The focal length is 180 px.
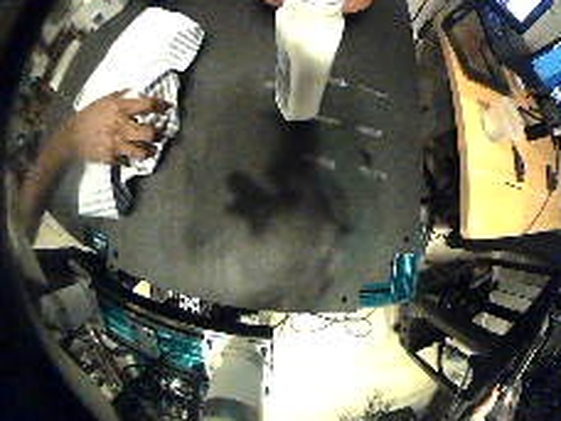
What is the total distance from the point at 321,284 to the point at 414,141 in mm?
275

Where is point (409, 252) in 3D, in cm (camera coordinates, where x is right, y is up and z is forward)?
(19.7, -7.4, 24.2)

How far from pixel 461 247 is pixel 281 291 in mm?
791

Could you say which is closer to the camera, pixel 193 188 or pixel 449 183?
pixel 193 188

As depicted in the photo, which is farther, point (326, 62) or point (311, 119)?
point (311, 119)

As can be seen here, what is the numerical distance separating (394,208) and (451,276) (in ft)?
3.578

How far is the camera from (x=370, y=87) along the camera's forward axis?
0.240 m

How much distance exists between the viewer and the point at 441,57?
45.4cm

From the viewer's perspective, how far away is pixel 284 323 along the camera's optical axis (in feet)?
3.585

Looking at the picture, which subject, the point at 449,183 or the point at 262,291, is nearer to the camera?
the point at 262,291

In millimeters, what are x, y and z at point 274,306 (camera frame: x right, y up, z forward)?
(-15, -135, 255)

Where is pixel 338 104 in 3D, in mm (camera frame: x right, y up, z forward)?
(81, 162, 244)

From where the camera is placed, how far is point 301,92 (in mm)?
161

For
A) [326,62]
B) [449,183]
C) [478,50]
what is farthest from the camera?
[449,183]

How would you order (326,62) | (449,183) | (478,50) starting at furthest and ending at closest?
1. (449,183)
2. (478,50)
3. (326,62)

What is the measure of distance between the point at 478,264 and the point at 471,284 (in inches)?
6.55

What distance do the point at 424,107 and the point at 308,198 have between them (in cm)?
117.2

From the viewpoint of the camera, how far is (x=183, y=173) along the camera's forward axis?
257 mm

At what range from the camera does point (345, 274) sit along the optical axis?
0.249 metres

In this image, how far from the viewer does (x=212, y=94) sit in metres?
0.254

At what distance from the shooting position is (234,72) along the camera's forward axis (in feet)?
0.826

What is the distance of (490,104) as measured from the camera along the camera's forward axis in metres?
0.233

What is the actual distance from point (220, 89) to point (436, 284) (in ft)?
4.284
